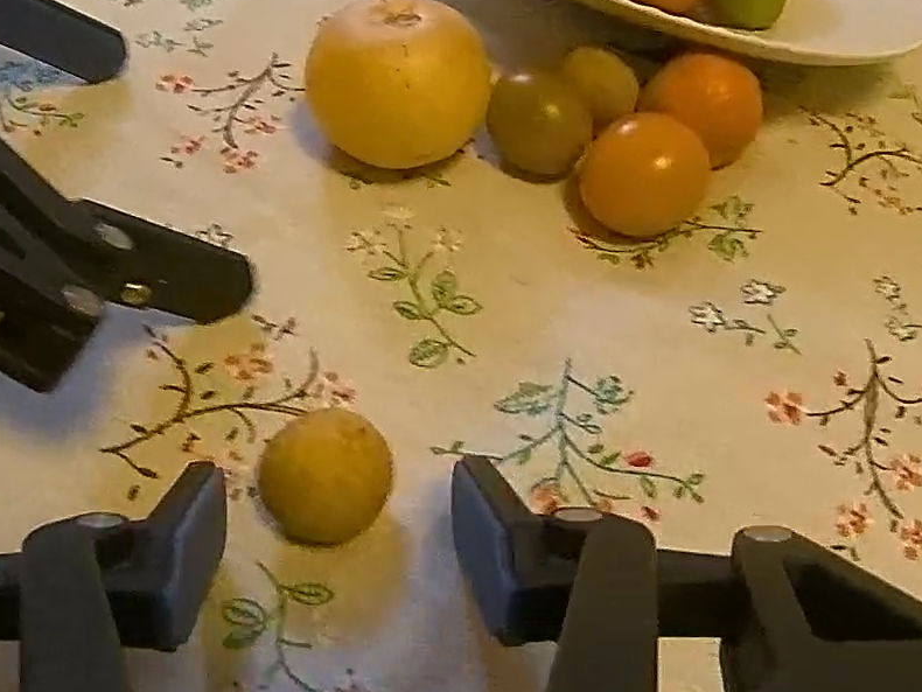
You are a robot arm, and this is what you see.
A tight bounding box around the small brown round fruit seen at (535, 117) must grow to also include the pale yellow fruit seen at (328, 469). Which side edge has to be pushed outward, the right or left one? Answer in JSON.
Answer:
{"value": "left"}
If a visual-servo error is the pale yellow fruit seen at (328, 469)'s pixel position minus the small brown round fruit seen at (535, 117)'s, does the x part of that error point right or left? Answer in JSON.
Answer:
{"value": "left"}
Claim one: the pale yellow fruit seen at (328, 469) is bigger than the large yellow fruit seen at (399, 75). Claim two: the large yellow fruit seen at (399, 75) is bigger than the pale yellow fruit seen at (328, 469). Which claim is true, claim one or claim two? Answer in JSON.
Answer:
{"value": "claim two"}
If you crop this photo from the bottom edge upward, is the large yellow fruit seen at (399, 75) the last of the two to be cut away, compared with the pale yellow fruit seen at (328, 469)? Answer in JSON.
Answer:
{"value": "yes"}
